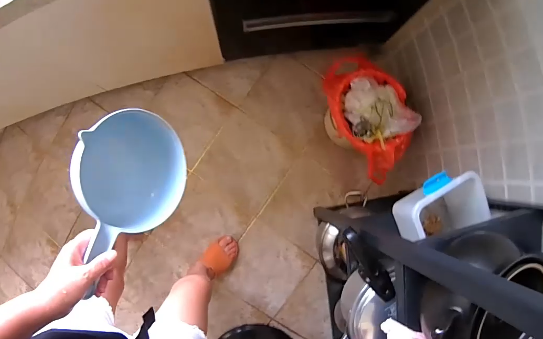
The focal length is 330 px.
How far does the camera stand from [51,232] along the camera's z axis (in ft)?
3.853

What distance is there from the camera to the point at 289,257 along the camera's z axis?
1215 mm

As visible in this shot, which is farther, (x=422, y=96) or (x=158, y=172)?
(x=422, y=96)

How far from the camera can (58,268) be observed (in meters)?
0.313

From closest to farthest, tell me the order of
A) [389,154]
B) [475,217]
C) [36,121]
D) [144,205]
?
1. [144,205]
2. [475,217]
3. [389,154]
4. [36,121]

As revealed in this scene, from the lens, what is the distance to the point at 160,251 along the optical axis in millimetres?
1153

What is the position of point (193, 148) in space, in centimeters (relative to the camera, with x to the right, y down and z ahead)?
(-29.6, -8.3, 120.6)

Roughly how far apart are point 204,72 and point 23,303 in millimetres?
1104

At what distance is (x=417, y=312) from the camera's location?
47.1 cm

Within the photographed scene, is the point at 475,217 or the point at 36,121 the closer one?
the point at 475,217

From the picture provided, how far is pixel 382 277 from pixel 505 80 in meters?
0.578

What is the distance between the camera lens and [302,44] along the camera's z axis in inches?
47.93

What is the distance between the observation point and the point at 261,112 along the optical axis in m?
1.216

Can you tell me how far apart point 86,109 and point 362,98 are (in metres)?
1.059

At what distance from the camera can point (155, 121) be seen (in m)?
0.433

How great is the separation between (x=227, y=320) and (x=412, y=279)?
930 mm

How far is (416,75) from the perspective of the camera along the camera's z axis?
0.996 metres

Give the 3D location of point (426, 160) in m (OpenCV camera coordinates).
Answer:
(0.546, -0.040, 1.047)

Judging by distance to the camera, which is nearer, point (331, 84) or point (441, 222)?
point (441, 222)

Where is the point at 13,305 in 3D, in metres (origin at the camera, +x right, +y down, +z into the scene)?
(-0.299, 0.150, 0.261)

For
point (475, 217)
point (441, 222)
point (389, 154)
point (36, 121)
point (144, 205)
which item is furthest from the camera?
point (36, 121)

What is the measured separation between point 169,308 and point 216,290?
23.54 inches

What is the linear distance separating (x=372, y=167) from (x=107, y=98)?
3.432 ft
